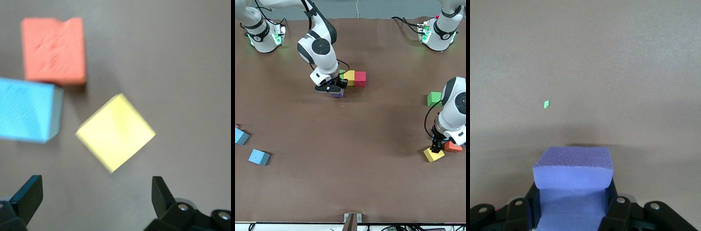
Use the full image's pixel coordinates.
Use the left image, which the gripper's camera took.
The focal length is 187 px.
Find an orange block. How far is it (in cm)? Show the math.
Position in the image: (53, 50)
Endpoints: (52, 18), (54, 83)
Size in the image = sqrt((54 - 52)^2 + (83 - 18)^2) = 65 px
Physical size: about 6.6 cm
Depth = focal length * physical size / size in the image = 187 * 6.6 / 65 = 19.0 cm
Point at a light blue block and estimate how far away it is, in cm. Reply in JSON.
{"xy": [23, 110], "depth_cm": 19.4}
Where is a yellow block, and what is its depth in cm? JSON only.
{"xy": [116, 132], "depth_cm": 20.2}
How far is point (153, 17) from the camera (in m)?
0.257
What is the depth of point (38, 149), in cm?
25.9
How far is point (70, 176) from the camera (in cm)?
26.6
